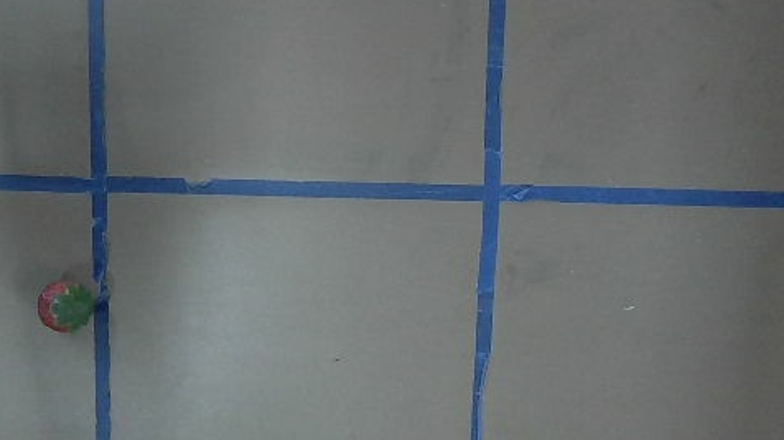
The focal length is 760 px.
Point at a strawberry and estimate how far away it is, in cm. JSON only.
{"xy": [66, 304], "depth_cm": 45.6}
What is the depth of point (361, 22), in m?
0.457
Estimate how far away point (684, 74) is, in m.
0.455
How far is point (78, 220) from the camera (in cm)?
47.9
